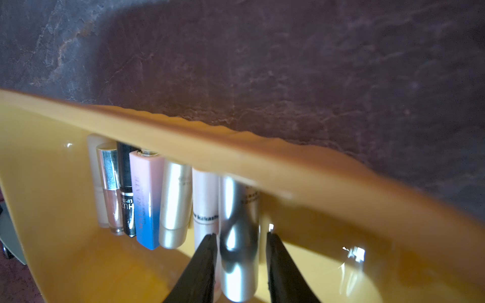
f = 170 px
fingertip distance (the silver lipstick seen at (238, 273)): 1.3 cm
